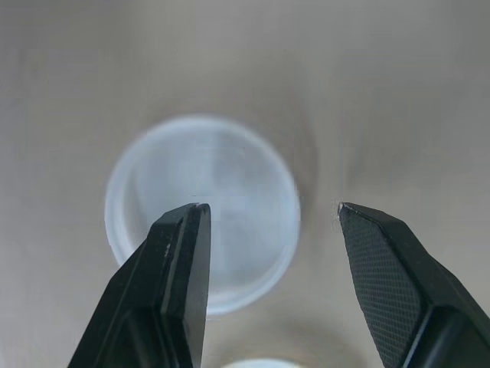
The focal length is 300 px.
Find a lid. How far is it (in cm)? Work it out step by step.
Position in the image: (236, 230)
Opposite edges: (119, 161), (292, 257)
Apparent size = √((292 − 119)² + (257 − 161)²) = 198 px
True size ≈ 7.4 cm
Depth = focal length × true size ÷ apparent size = 300 × 7.4 ÷ 198 = 11.2 cm
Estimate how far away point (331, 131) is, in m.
0.112
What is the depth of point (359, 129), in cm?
11.1
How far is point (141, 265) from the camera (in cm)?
6.3
